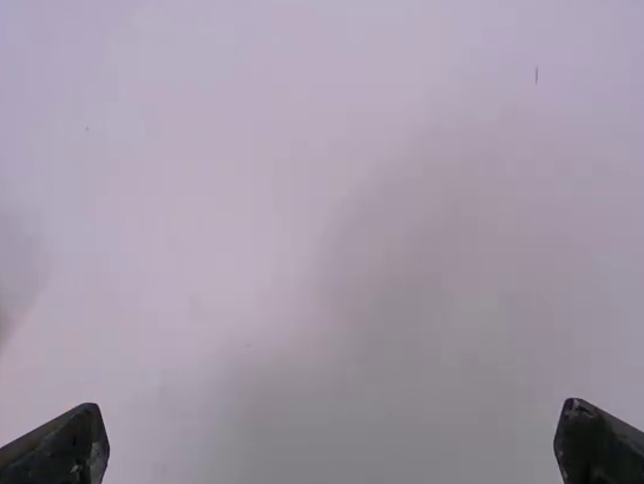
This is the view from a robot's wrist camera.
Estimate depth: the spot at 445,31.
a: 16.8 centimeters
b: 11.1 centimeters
a

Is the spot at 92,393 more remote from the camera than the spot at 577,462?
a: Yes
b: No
a

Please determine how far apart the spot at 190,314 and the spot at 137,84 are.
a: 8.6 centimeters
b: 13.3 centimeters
a

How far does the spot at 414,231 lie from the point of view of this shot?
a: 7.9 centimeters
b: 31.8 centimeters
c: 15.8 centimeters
c

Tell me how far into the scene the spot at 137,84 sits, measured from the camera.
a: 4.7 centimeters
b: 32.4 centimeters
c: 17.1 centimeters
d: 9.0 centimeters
c

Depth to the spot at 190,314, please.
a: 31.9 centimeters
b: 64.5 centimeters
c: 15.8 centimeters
c

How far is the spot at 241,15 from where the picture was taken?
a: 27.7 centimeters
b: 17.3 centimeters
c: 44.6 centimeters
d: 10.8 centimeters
b

